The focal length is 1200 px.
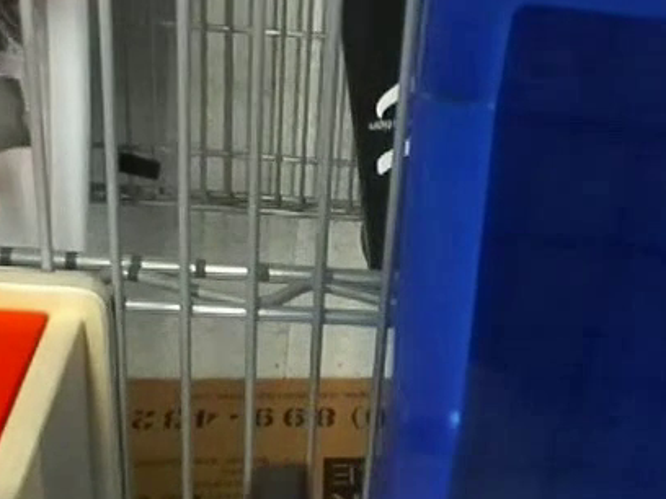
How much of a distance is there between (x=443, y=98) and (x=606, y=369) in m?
0.144

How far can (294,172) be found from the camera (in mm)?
1065

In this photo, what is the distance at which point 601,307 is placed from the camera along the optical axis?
34.5 cm

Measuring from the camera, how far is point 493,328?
35.1 centimetres

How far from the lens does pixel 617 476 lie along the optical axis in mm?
370

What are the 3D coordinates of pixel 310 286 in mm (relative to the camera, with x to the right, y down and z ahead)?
(-7, 12, 384)

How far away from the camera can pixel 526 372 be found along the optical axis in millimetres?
357

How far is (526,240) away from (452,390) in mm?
127

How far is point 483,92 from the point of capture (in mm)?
240

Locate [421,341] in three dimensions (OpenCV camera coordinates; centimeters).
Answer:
(1.7, 1.7, 22.1)

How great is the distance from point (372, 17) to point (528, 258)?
46.8cm

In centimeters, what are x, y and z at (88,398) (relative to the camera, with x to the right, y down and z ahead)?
(-7.3, 4.5, 36.4)

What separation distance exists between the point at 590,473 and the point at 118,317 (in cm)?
15.5

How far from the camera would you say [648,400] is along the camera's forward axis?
357 millimetres

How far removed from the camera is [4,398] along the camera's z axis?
0.318m

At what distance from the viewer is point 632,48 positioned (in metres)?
0.305
